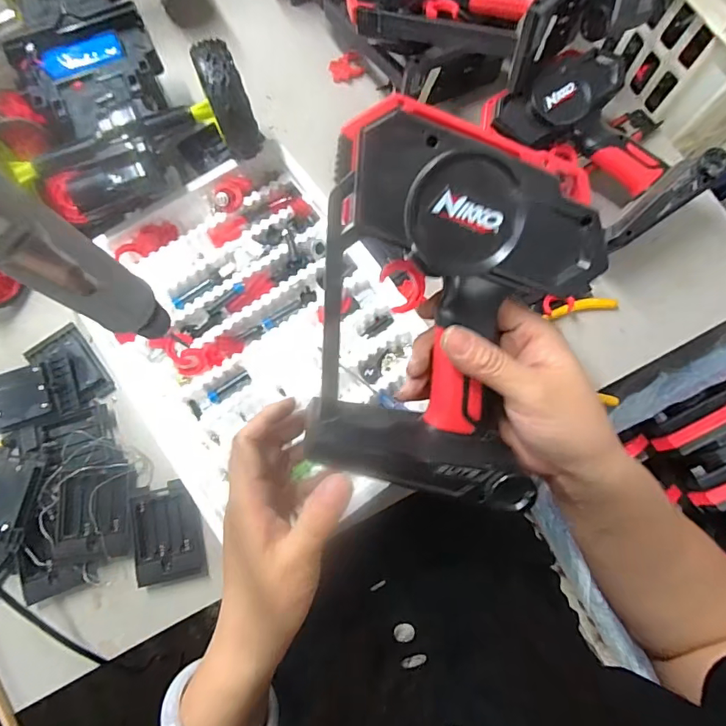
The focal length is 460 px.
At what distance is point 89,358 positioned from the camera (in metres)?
0.449

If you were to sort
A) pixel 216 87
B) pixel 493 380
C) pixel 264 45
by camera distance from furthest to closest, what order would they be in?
pixel 264 45
pixel 216 87
pixel 493 380

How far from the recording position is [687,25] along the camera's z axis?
0.465 m

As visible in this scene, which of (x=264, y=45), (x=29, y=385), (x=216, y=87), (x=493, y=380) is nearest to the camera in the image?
(x=493, y=380)

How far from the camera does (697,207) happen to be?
493mm

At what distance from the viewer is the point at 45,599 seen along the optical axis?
402mm

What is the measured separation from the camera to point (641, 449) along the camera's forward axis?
23.64 inches

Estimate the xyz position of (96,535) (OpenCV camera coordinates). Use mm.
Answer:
(-232, 150, 400)

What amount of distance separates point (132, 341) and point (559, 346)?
14.60 inches

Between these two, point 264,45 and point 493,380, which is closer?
point 493,380

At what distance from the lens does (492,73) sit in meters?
0.502

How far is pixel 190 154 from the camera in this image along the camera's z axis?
501 millimetres

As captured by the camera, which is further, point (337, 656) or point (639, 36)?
point (639, 36)

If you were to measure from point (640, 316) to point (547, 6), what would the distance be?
0.958 ft

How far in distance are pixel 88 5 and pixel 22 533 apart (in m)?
0.496

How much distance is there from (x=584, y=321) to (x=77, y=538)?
515 mm

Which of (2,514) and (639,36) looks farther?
(639,36)

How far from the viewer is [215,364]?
0.433 metres

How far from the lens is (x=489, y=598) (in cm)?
42.2

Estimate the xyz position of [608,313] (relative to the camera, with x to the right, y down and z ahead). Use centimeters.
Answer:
(25.1, -5.0, 47.1)

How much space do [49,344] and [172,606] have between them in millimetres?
275

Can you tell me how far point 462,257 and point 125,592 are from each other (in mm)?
402

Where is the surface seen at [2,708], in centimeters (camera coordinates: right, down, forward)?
(-29.5, 28.3, 37.7)
